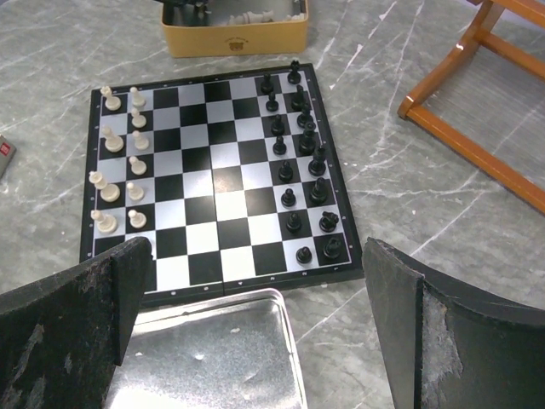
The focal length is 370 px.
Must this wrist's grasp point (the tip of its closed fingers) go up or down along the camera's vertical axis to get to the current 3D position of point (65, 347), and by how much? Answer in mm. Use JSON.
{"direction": "down", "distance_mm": 17}

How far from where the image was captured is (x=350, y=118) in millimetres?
460

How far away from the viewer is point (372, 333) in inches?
13.97

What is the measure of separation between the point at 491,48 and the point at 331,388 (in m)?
0.47

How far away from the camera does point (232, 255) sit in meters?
0.37

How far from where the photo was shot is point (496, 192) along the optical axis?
417mm

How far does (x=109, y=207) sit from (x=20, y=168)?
0.14 m

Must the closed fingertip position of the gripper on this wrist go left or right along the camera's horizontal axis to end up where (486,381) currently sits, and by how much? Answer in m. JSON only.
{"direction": "right", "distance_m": 0.045}

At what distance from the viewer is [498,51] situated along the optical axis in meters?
0.48

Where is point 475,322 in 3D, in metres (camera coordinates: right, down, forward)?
(0.038, 0.022, 0.068)

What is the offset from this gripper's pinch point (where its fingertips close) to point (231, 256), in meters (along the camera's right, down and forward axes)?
(-0.035, 0.034, 0.221)

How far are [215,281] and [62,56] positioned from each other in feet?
1.30

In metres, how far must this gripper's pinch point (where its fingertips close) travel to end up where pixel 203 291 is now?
0.23

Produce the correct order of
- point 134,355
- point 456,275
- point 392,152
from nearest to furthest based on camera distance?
point 134,355 → point 456,275 → point 392,152

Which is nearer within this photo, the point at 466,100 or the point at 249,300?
the point at 249,300

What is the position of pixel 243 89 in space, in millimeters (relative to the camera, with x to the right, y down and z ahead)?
(-37, -143, 459)

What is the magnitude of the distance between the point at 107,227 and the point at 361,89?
349mm

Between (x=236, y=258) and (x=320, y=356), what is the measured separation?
0.12m

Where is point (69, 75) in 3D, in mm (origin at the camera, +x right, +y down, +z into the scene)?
(-275, -174, 492)

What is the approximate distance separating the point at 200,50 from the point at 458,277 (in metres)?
0.42

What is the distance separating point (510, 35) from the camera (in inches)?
20.34

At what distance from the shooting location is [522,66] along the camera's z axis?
1.558 ft

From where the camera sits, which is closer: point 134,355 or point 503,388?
point 503,388

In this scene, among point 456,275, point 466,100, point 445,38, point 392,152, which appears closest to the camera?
point 456,275

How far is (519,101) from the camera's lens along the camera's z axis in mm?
467

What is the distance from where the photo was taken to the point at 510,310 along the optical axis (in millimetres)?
74

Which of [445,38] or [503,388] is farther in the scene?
[445,38]
